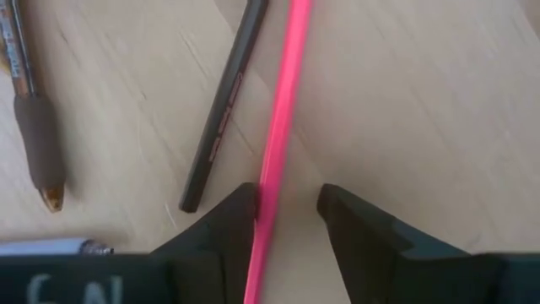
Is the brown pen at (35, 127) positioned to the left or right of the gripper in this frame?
left
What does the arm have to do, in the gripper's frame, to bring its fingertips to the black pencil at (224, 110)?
left: 28 millimetres; up: 34 millimetres; forward: 7 millimetres
